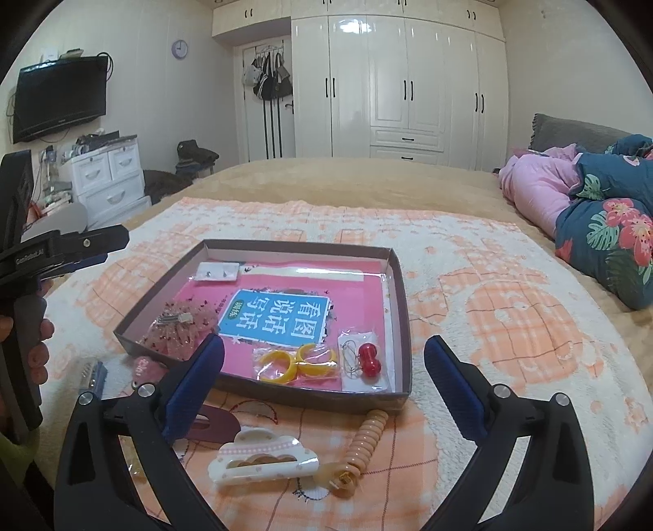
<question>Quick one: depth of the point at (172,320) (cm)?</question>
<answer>23.0 centimeters</answer>
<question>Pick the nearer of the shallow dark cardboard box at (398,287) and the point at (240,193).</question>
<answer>the shallow dark cardboard box at (398,287)</answer>
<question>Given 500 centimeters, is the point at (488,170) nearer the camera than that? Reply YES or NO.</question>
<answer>YES</answer>
